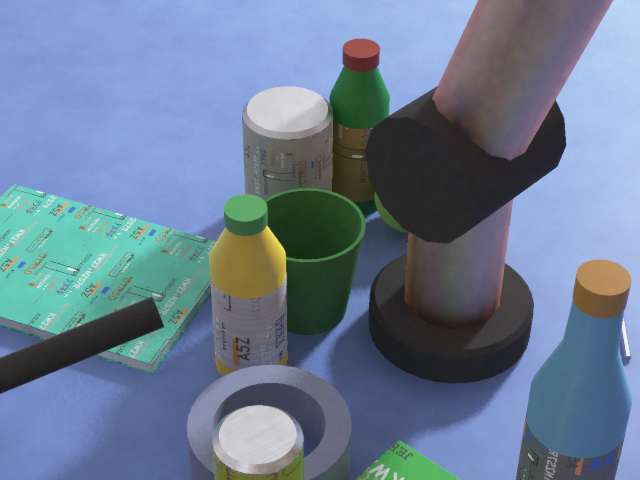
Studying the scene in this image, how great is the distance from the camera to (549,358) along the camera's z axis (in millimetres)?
764

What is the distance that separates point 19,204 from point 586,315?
1.873 feet

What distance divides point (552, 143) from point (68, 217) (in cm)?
42.9

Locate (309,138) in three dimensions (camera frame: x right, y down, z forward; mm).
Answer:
(-8, -81, 1032)

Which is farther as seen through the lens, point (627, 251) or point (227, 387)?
point (627, 251)

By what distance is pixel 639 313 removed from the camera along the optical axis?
1030 mm

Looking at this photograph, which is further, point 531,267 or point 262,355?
point 531,267

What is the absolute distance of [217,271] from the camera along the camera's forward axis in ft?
2.98

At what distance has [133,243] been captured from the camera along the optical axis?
107.5cm

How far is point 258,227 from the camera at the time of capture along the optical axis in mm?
889

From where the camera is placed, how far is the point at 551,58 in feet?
2.57

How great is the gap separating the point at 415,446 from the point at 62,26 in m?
0.67

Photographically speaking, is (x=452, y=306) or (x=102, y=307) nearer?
(x=452, y=306)

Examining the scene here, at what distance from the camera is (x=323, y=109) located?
105.2 cm

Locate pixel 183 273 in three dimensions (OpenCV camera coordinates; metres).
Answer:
(-0.110, 0.027, 1.047)

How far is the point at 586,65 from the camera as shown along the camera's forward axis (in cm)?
131.0

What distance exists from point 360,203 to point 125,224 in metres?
0.20
